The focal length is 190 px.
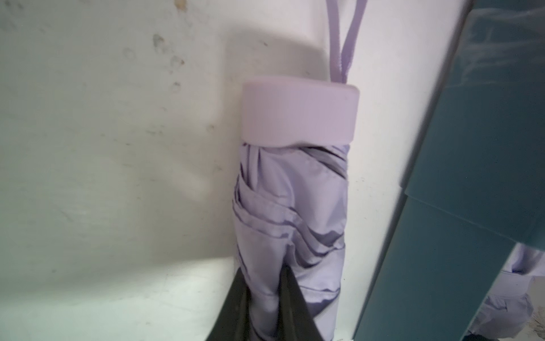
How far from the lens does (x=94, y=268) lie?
0.266 feet

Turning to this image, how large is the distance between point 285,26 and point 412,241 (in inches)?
6.73

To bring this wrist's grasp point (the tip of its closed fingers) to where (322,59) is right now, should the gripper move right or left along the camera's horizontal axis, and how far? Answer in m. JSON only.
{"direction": "right", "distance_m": 0.026}

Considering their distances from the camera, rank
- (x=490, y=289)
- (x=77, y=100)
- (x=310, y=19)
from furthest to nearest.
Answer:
(x=490, y=289)
(x=310, y=19)
(x=77, y=100)

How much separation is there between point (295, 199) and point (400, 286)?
0.152 m

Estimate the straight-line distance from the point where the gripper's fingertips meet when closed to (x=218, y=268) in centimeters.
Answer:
3.1

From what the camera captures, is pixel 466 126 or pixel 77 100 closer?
pixel 77 100

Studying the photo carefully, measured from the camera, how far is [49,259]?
0.241 feet

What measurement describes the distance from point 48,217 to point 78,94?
4.4 cm

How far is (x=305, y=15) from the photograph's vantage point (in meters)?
0.085

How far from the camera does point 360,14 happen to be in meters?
0.092

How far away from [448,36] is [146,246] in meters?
0.222

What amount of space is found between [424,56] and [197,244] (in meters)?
0.178

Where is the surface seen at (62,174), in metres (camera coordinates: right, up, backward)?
(-0.074, -0.002, -0.068)

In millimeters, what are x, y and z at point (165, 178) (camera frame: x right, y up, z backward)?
(-45, -4, -83)

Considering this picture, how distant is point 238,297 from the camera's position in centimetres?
7.2

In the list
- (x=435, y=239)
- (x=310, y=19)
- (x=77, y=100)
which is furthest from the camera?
(x=435, y=239)

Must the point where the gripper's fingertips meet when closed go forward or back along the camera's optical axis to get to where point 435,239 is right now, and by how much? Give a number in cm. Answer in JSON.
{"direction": "forward", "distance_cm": 4.5}

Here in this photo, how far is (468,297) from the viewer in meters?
0.124

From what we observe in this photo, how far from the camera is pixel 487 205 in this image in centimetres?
11.5

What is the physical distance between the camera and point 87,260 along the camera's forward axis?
79 mm

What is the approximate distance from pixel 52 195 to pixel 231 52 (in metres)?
0.083

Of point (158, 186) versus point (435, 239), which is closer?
point (158, 186)

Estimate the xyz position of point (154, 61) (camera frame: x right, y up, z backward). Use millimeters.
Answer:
(-42, 37, -70)

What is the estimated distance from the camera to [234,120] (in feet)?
0.287

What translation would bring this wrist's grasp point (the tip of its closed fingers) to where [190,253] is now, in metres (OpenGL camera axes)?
(-0.040, 0.010, -0.003)

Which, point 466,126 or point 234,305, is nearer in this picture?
point 234,305
